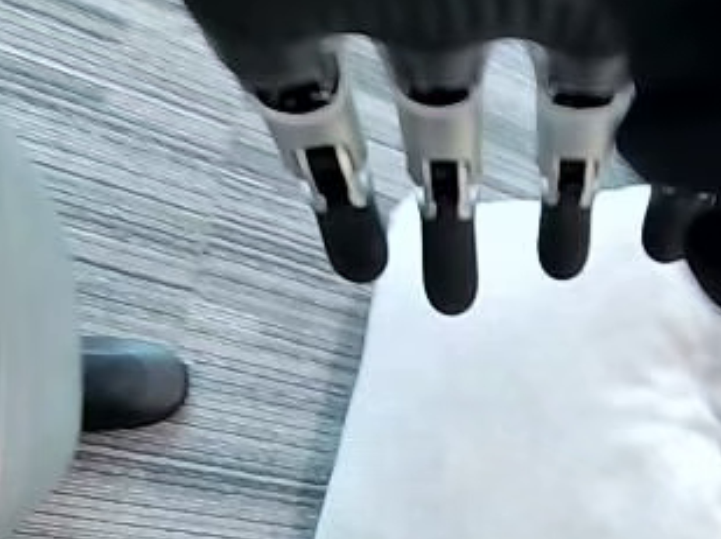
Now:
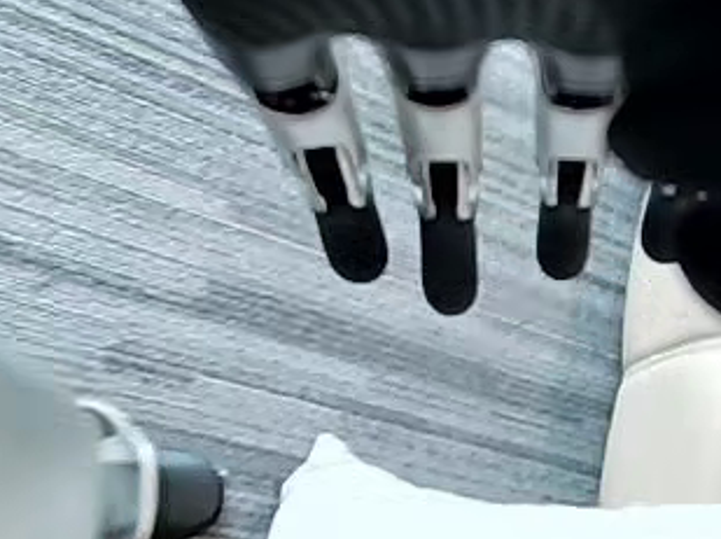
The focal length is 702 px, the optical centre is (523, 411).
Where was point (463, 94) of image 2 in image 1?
on the gripper
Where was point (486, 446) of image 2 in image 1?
hidden
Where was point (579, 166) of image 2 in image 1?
on the gripper
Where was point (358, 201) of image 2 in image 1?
on the gripper
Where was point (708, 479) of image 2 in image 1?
out of view
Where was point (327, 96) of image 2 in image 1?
on the gripper
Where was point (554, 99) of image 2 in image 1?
on the gripper
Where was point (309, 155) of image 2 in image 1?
on the gripper
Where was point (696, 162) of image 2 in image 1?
on the gripper
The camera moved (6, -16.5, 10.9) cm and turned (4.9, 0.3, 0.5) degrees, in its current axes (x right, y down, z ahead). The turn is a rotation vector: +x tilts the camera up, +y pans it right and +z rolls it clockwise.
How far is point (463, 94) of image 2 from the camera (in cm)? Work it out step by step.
In image 1: it moves with the camera, so can't triangulate
Estimated depth ≈ 13.8 cm
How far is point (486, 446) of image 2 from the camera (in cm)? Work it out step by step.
In image 1: hidden, so can't triangulate
Estimated depth ≈ 63.8 cm
